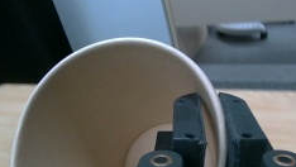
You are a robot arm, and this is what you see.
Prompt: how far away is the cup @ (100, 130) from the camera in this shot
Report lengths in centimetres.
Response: 17.1 cm.

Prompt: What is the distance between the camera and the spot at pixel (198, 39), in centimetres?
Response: 200.2 cm, roughly.

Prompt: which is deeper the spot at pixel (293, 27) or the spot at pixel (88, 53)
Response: Looks like the spot at pixel (293, 27).

